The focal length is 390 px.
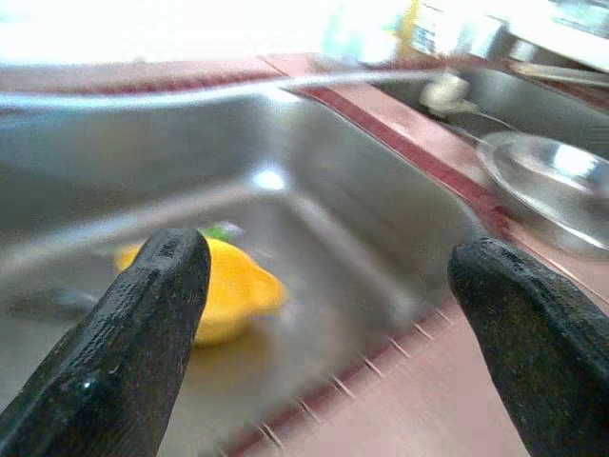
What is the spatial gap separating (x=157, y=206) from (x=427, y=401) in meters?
0.361

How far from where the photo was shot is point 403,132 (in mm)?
398

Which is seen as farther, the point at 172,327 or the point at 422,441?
the point at 422,441

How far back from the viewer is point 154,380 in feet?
0.229

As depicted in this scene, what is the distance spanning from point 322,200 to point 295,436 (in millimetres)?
347

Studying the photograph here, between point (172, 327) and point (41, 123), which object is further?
point (41, 123)

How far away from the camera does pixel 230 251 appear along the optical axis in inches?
14.92

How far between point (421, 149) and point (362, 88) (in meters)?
0.139

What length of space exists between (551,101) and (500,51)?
15.0 cm

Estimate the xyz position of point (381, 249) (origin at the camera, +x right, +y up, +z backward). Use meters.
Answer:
(0.085, -0.024, -0.430)

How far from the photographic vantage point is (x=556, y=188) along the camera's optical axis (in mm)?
365

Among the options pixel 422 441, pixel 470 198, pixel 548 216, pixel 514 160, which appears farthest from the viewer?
pixel 514 160

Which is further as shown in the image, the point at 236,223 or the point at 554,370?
the point at 236,223

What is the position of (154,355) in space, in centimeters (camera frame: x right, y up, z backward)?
(-2.7, -2.3, -6.9)

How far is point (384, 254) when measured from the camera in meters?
0.428

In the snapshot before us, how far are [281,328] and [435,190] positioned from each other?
20.1cm

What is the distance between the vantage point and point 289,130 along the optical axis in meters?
0.464

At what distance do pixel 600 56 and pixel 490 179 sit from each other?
1.573ft

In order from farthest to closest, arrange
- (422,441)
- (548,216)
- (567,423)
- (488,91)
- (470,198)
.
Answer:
(488,91), (470,198), (548,216), (422,441), (567,423)

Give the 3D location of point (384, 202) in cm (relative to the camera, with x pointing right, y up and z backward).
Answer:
(8.5, 2.8, -41.2)

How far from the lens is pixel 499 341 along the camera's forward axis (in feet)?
0.268

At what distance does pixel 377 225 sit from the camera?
0.428 meters

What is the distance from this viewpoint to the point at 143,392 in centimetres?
6.6
